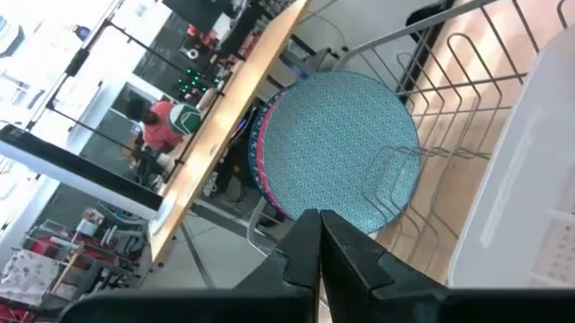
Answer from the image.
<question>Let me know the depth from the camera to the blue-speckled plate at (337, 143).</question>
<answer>41.5 centimeters.</answer>
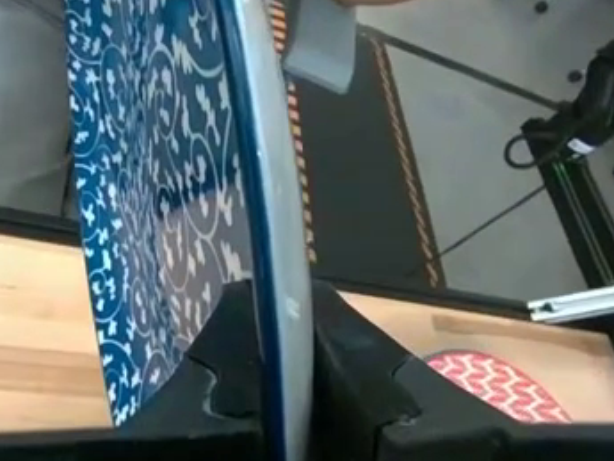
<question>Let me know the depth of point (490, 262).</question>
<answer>193.2 centimeters.</answer>
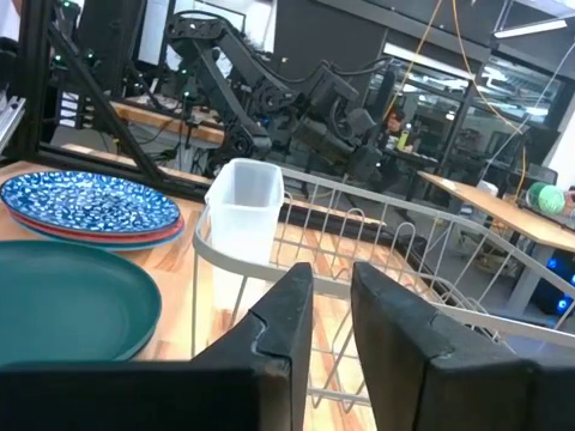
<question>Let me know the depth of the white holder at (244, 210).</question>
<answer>31.4 centimeters.</answer>
